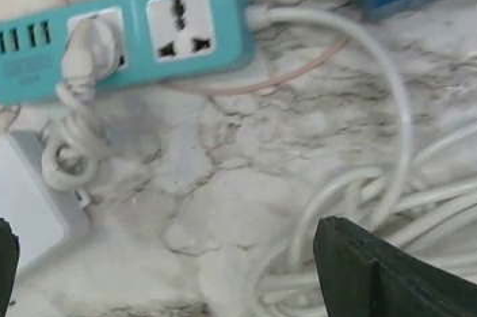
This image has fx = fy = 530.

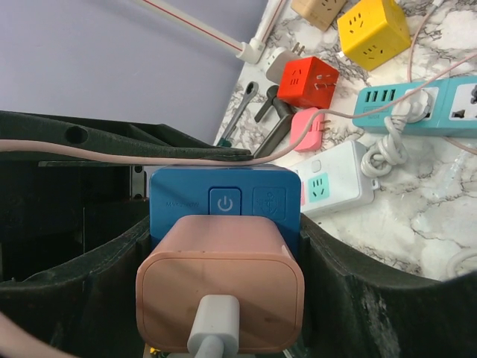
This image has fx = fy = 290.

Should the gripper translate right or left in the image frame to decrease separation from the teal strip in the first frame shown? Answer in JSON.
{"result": "left"}
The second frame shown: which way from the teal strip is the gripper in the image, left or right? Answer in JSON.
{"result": "left"}
